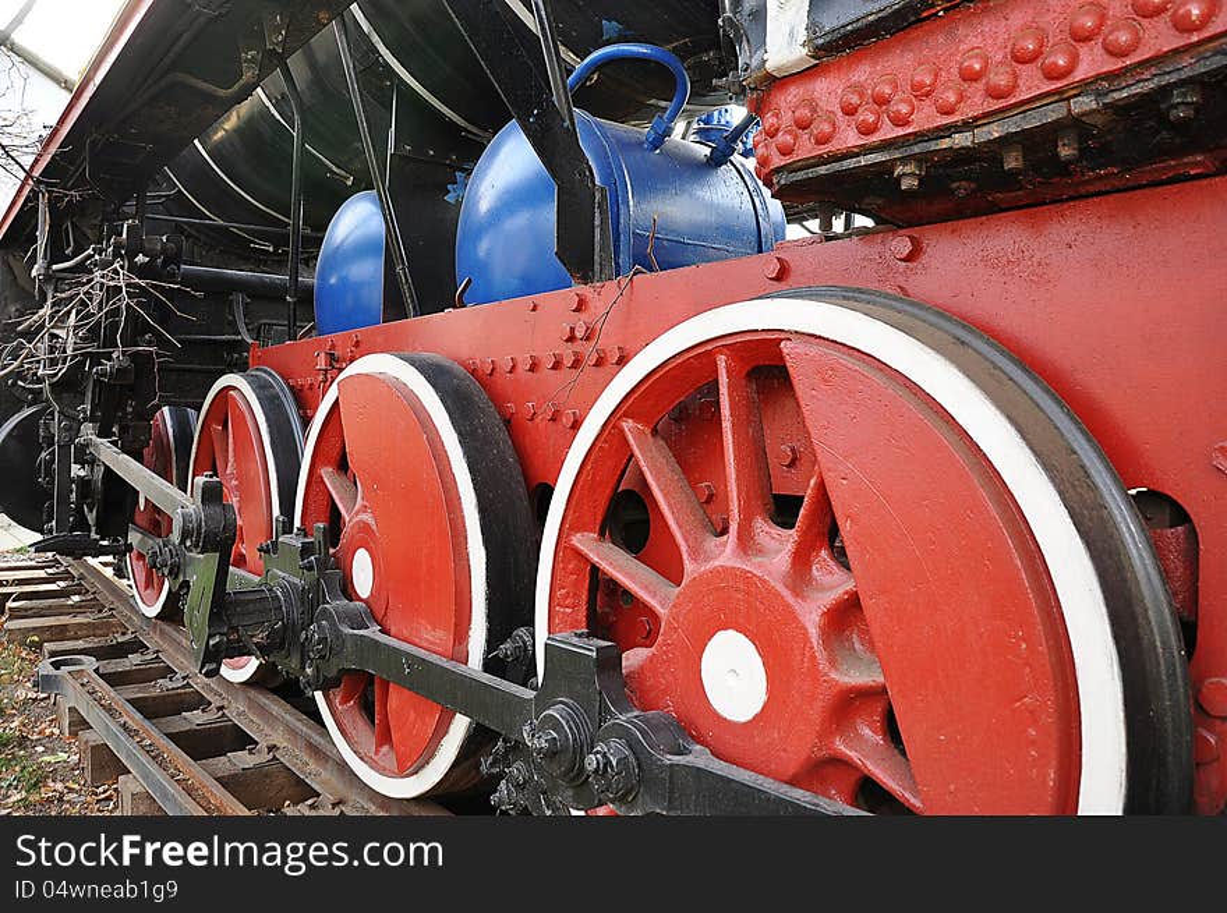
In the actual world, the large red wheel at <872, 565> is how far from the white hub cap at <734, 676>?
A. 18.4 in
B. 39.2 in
A
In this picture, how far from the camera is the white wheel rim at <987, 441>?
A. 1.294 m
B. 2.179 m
B
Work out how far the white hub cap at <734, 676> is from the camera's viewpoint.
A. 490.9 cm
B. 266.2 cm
B
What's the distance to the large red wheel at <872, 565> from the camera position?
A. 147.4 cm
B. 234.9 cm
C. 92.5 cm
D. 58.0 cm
B
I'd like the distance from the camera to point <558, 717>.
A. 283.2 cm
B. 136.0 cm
A
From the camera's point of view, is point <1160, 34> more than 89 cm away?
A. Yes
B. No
A
